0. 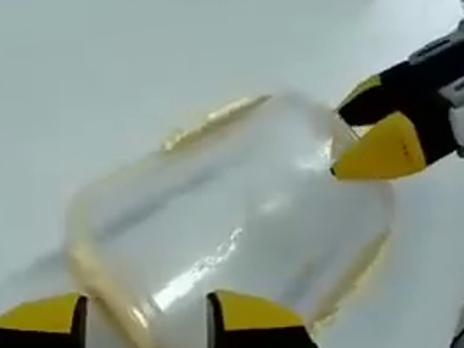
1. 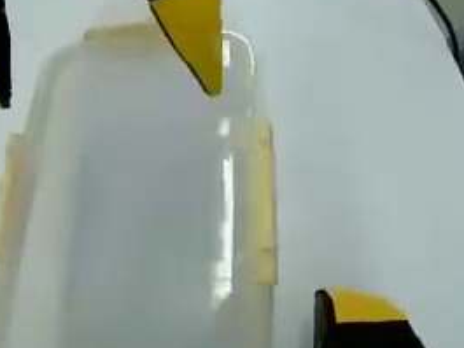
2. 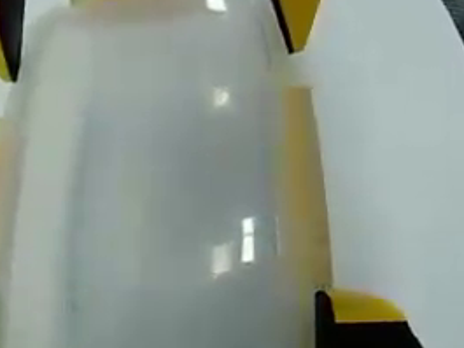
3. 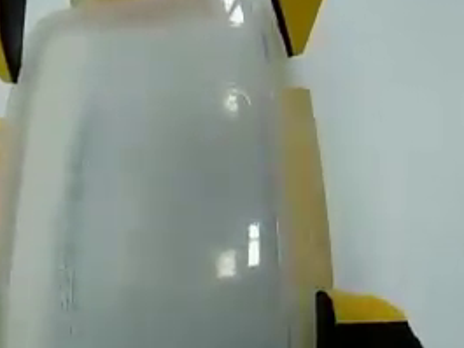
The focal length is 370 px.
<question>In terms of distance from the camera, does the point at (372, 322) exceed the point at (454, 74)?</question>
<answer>No.</answer>
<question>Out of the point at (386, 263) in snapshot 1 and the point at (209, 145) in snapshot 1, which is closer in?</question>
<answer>The point at (386, 263) in snapshot 1.</answer>
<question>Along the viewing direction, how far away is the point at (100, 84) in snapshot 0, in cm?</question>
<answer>26.2 cm.</answer>
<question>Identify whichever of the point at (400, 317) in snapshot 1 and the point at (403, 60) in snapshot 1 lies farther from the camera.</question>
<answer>The point at (403, 60) in snapshot 1.</answer>
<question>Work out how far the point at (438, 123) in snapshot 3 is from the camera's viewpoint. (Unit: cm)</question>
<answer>18.8 cm.</answer>
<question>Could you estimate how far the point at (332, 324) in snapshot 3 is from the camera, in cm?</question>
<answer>9.3 cm.</answer>
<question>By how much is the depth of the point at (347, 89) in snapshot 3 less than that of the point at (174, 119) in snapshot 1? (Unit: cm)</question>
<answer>3.6 cm.</answer>
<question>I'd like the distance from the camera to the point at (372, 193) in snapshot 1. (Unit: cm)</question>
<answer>20.5 cm.</answer>
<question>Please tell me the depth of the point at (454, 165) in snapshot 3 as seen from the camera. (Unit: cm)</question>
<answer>18.0 cm.</answer>
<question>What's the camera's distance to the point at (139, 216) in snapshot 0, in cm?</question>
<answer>21.1 cm.</answer>
